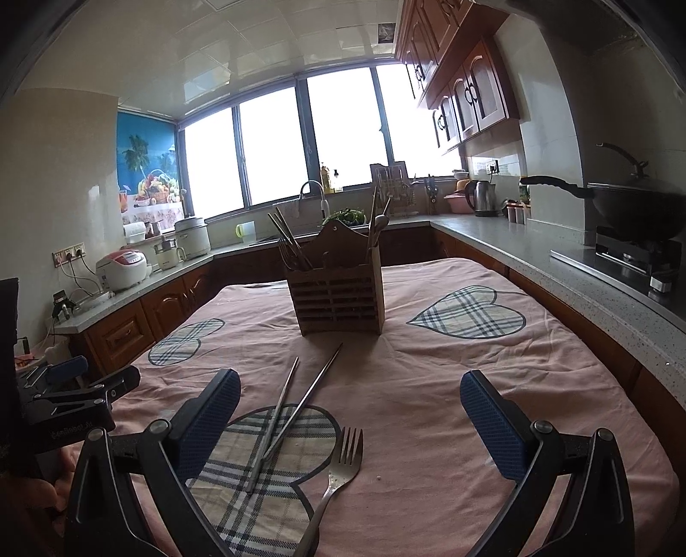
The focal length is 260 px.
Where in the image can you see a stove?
(620, 251)

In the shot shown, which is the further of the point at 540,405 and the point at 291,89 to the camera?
the point at 291,89

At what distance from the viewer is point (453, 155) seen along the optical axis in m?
1.925

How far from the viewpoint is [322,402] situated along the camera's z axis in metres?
0.281

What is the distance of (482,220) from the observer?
124.2 cm

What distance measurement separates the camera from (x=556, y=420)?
17.3 cm

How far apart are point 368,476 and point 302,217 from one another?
2.027m

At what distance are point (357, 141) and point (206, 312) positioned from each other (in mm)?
1974

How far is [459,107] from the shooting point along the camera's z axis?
115.2 cm

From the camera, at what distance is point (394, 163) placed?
5.882ft

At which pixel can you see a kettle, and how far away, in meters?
(482, 197), 1.371 meters

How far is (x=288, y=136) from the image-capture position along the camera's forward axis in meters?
2.018

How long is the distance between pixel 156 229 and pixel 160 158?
0.781 m

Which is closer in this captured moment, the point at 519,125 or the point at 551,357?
the point at 551,357

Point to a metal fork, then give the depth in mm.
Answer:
(338, 467), 197 mm

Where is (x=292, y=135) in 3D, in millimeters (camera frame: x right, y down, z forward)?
(-501, -1413, 2015)

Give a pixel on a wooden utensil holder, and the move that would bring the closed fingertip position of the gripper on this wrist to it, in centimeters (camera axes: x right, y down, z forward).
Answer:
(336, 296), offset (-2.0, -3.3, 28.9)

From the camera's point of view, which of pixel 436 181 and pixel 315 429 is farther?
pixel 436 181

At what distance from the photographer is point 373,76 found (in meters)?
1.748

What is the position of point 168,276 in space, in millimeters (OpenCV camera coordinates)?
(-996, -99, 1210)

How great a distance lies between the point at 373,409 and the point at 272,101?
2.624 m
